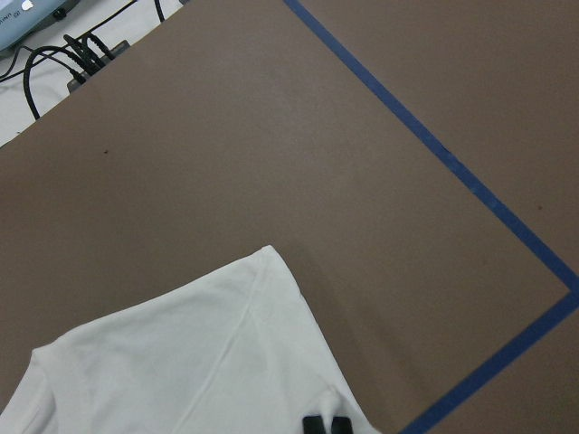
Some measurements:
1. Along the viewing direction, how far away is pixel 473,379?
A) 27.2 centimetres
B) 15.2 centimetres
A) 27.2 centimetres
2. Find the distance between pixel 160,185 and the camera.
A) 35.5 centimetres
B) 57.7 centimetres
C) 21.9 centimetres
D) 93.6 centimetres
A) 35.5 centimetres
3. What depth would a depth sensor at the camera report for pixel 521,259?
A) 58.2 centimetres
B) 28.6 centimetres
B) 28.6 centimetres
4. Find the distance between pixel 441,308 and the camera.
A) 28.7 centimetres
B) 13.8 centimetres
A) 28.7 centimetres
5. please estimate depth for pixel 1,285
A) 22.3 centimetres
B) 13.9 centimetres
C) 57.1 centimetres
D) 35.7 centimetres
D) 35.7 centimetres
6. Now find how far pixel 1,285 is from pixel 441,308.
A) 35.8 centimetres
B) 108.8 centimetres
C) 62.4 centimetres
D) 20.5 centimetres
A) 35.8 centimetres
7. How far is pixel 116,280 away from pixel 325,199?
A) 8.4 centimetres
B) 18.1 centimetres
B) 18.1 centimetres
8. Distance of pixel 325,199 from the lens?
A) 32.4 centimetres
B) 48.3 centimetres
A) 32.4 centimetres
